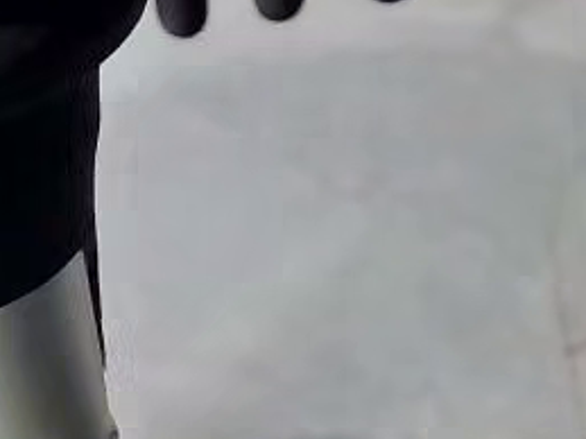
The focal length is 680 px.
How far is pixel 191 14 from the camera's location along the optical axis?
15.9 centimetres

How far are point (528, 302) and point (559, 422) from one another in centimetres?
6.7

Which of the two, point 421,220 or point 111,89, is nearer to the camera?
point 111,89

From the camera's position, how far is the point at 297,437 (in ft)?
1.048

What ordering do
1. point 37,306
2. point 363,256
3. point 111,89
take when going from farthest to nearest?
point 363,256, point 111,89, point 37,306

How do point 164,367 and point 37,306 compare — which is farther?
point 164,367

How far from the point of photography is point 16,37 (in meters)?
0.054

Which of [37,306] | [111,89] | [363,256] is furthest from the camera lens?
[363,256]

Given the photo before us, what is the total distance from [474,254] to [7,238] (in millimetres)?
315

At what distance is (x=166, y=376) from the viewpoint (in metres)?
0.292

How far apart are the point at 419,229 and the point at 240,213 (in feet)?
0.311

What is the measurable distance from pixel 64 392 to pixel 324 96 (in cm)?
24.5

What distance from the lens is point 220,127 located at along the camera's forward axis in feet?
0.972

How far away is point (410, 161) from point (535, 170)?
8.0 centimetres

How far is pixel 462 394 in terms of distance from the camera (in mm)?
359

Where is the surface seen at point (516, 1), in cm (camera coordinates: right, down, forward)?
(12.1, -11.9, 36.4)

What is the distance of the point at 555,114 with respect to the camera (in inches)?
14.89

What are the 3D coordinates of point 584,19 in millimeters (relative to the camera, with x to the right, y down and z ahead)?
(165, -114, 385)

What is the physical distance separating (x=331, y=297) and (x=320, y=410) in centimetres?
5.0

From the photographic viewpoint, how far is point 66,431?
0.095 metres

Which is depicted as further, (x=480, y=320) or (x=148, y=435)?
(x=480, y=320)

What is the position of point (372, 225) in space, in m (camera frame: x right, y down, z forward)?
(0.037, 0.001, 0.332)

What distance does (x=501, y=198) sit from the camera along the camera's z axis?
0.365m
